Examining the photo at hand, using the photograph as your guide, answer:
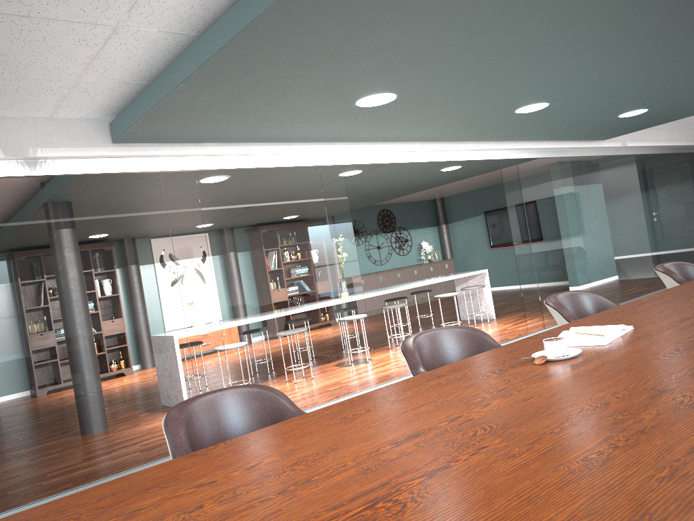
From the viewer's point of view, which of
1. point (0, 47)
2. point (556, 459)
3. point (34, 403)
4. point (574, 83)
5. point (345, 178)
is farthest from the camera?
point (345, 178)

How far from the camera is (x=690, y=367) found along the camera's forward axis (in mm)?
1465

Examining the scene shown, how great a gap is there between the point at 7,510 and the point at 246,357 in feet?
5.23

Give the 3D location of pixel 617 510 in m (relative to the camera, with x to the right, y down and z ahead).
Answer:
(0.36, 0.34, 0.81)

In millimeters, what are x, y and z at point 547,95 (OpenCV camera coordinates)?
(1412, -1164, 4239)

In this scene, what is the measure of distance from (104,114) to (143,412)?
5.91ft

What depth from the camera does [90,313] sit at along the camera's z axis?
3541mm

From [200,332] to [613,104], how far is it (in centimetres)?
377

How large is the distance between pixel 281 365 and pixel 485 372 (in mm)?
2678

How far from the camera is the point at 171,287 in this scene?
152 inches

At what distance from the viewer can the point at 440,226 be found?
1370cm

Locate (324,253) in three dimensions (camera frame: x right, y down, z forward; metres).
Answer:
(-0.17, -0.05, 4.62)

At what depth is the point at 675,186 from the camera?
27.6ft

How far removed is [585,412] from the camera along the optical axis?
49.3 inches

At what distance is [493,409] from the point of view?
1384mm

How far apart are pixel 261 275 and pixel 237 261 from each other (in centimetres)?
21

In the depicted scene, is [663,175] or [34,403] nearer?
[34,403]

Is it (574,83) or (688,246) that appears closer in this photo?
(574,83)

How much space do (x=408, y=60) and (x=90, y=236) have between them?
6.92ft

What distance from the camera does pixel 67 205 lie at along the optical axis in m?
3.53

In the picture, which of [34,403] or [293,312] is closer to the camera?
[34,403]

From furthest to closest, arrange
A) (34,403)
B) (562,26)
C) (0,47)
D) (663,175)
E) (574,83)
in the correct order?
(663,175)
(574,83)
(34,403)
(562,26)
(0,47)

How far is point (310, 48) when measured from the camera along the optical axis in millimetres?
2589
